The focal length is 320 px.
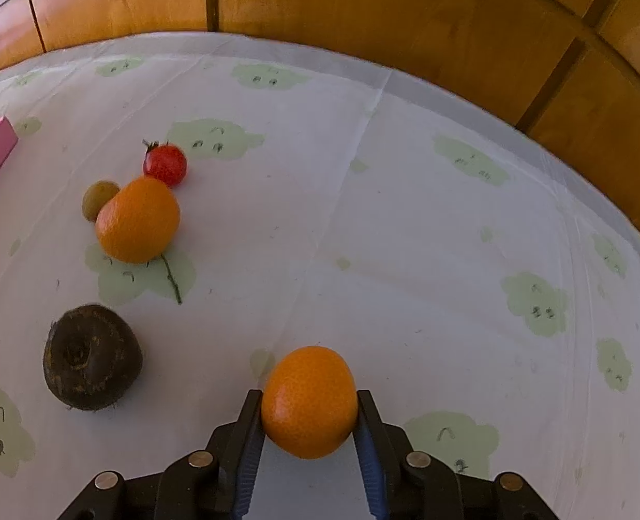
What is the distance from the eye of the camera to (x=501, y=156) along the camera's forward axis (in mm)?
238

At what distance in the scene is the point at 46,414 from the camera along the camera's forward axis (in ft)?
0.303

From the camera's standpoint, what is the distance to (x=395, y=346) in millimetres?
139

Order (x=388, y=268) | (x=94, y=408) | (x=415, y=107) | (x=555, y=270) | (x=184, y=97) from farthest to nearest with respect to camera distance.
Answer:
(x=415, y=107) → (x=184, y=97) → (x=555, y=270) → (x=388, y=268) → (x=94, y=408)

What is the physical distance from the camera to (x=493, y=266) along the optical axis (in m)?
0.174

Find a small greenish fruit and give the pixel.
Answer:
(99,198)

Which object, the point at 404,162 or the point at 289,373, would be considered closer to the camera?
the point at 289,373

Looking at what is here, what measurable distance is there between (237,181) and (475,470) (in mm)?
196

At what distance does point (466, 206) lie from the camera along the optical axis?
194 mm

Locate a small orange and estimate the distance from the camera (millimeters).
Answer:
[309, 402], 90 millimeters

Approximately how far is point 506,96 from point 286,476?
38.6cm

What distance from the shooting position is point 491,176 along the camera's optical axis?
219 mm

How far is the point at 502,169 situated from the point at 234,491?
0.906 ft

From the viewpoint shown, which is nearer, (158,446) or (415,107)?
(158,446)

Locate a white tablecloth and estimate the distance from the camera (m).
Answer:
(418, 211), 0.183 m

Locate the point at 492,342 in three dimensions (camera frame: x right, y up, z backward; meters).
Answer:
(0.093, -0.040, -0.149)

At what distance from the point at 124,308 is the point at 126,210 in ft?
0.150

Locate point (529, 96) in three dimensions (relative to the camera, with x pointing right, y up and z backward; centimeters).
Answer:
(22.4, 19.0, -25.9)

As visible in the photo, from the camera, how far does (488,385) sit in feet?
0.449

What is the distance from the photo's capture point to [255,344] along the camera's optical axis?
0.130 m

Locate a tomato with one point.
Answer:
[165,164]
